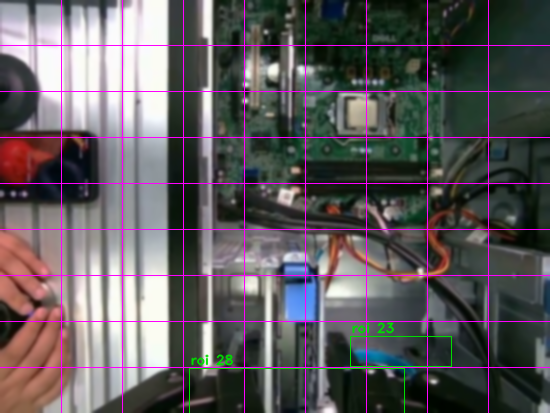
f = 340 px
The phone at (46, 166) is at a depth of 36.9 cm.
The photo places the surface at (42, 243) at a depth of 38.5 cm.
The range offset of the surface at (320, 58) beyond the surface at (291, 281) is 13.2 cm.
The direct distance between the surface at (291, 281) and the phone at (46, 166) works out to 31.1 cm.
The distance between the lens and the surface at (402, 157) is 36.8 cm.
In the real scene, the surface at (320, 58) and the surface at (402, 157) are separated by 13.9 cm, point to point.
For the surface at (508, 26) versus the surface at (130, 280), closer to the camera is the surface at (508, 26).
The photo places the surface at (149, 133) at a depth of 38.3 cm.
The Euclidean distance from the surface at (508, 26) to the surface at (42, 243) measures 50.7 cm.
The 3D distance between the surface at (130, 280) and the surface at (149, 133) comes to 16.9 cm.
